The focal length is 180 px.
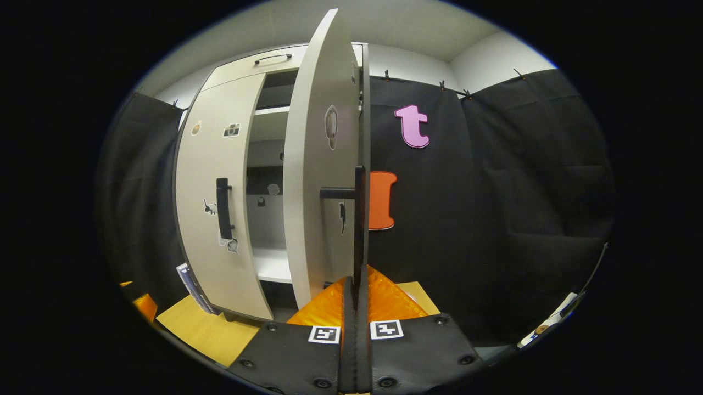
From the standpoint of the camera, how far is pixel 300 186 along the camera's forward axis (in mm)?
107

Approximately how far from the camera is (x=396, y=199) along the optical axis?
2.345ft

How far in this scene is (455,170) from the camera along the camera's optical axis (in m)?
0.731

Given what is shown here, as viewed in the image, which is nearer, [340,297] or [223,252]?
[340,297]

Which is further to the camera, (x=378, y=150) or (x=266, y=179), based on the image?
(x=378, y=150)

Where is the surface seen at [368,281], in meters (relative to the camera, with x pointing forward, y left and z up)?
(0.116, -0.011, -0.066)

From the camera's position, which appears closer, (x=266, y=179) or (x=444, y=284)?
(x=266, y=179)

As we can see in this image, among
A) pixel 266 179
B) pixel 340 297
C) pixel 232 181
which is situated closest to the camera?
pixel 340 297

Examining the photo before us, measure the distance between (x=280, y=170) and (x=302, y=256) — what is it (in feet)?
1.626

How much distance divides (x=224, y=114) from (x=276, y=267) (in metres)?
0.394

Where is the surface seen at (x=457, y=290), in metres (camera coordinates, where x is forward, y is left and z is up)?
(0.773, -0.618, -0.593)

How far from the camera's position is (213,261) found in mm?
280

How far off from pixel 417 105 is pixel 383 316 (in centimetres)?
91.5

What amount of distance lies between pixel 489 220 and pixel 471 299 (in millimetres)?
557

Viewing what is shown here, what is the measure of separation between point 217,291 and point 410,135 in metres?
0.936

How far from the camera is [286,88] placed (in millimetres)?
417

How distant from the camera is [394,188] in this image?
0.710 meters

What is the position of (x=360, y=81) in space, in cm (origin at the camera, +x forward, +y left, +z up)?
(26.9, -1.5, 26.8)

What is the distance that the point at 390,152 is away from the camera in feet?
2.288

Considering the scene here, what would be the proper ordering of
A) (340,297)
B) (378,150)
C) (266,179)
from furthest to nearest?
(378,150) → (266,179) → (340,297)

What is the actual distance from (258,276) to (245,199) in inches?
7.04

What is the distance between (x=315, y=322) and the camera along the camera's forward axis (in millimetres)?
72

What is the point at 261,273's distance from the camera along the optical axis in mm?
303
